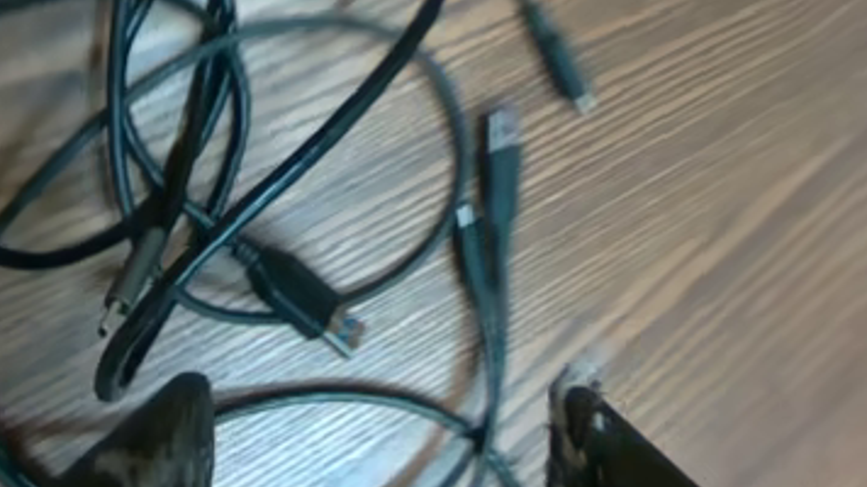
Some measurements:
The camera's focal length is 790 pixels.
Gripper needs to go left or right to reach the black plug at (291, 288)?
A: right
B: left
B
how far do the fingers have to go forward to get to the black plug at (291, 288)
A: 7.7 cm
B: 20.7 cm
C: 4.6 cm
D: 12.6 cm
D
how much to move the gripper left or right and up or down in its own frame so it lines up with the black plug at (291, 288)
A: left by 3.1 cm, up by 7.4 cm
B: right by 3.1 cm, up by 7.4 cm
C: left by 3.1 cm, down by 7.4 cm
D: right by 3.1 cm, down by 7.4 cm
C
